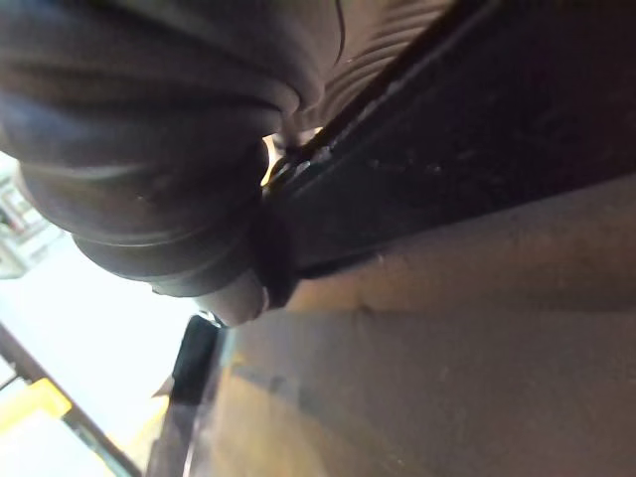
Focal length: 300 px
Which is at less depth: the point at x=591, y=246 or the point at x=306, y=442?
Closer: the point at x=591, y=246

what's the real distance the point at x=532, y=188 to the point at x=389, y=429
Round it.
The distance is about 0.05 m.

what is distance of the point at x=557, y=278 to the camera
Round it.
0.04 m from the camera.

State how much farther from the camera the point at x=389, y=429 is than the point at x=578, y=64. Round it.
by 0.03 m

